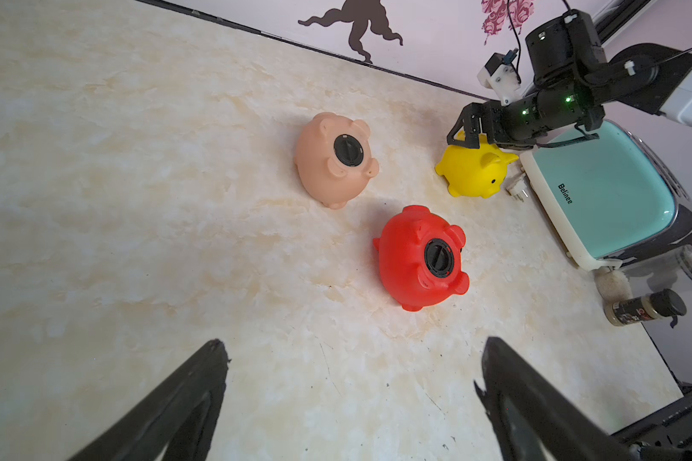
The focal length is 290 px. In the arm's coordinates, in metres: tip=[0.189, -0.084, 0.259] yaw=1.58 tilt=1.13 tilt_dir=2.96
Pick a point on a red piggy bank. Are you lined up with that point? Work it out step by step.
Red piggy bank: at (418, 244)
Where the gripper would land if lowered vertically: (259, 395)
Error right in the image ≈ 0.143 m
Error up in the image ≈ 0.135 m
Image right, in the arm's axes = (cos(yaw), sin(yaw)) = (cos(1.58), sin(1.58)) = (-0.009, 1.000)
Image up, in the arm's axes = (-sin(yaw), cos(yaw)) = (-1.000, -0.009)
Move = error right * image right + error up * image up = 0.143 * (-0.009, 1.000) + 0.135 * (-1.000, -0.009) = (-0.136, 0.142) m
Goal = tip + move = (0.189, -0.084) + (-0.136, 0.142) = (0.053, 0.058) m
Distance to move = sqrt((-0.136)^2 + 0.142^2) = 0.197 m
Lined up (within 0.02 m)? 0.197 >= 0.02, so no
